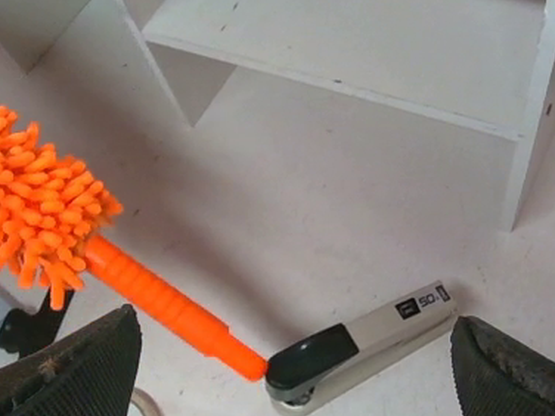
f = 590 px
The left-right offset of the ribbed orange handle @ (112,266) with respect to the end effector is 11.4 centimeters left.
